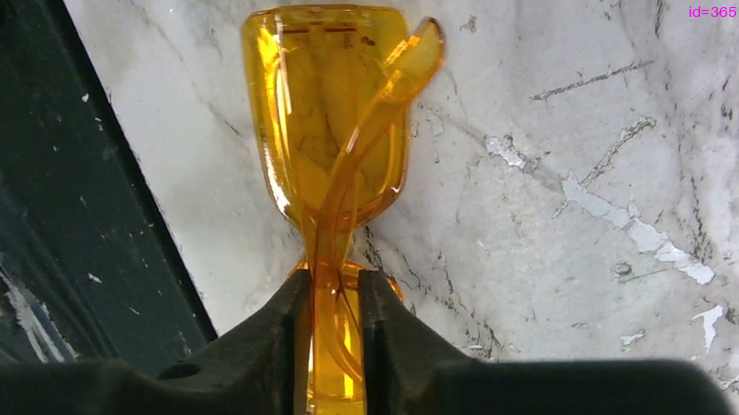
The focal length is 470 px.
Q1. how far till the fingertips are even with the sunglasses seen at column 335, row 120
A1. Around 2.9 cm.

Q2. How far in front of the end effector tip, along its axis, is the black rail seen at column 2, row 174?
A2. Around 3.2 cm.

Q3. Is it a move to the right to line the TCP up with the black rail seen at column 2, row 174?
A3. No.

